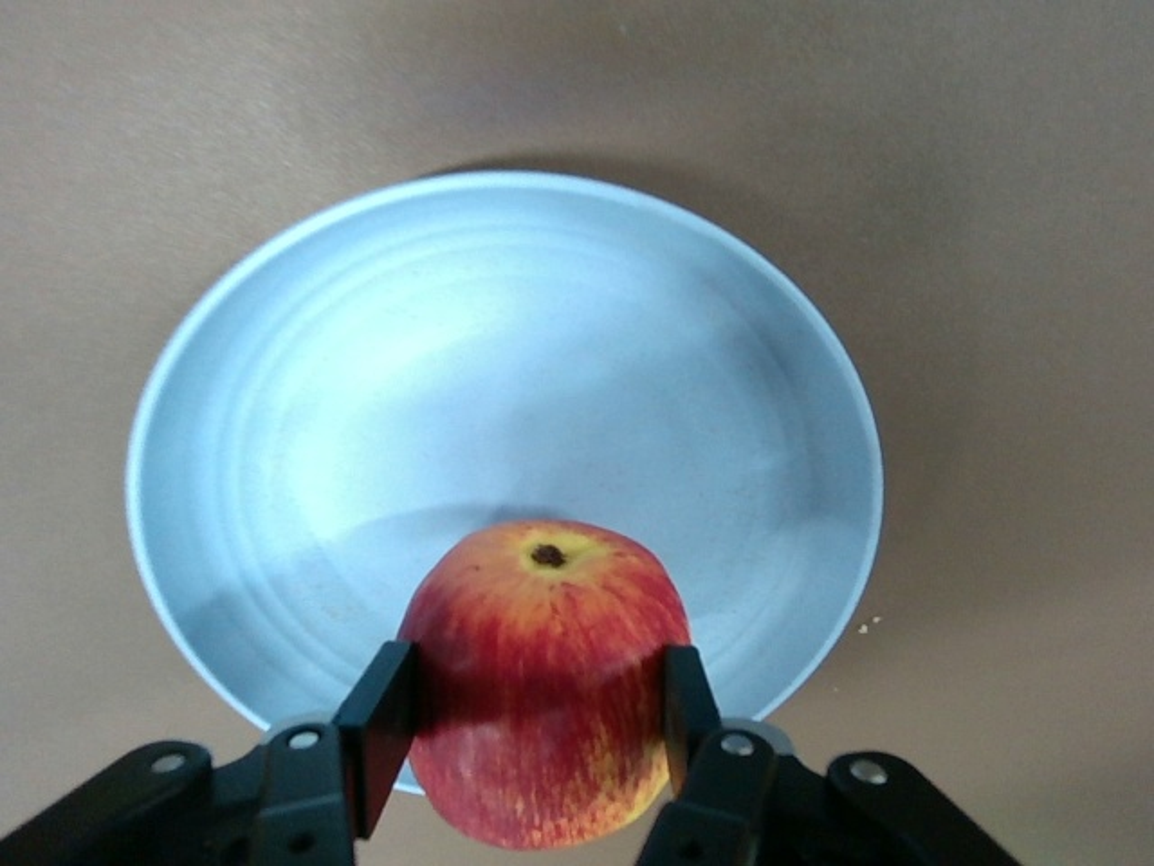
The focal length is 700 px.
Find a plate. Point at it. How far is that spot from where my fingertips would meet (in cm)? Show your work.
Where the fingertips would meet: pixel (538, 705), depth ≈ 16.4 cm
Plate: pixel (458, 352), depth ≈ 18.4 cm
Ahead = object depth − fingertip depth = 18.4 − 16.4 = 2.0 cm
Right of the fingertips ≈ -2.2 cm
Down from the fingertips ≈ -8.5 cm
Straight-line distance = √(ahead² + right² + down²) = √(2.0² + (-2.2)² + (-8.5)²) = 9.0 cm
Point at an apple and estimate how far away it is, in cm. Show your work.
Location: (543, 621)
Edges: (419, 695), (661, 673)
Span in the image = √((661 − 419)² + (695 − 673)²) = 243 px
Real span ≈ 5.1 cm
Depth = focal length × real span / span in the image = 700 × 5.1 / 243 = 14.7 cm
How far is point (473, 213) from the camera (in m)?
0.16
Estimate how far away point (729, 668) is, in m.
0.23
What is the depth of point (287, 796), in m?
0.10
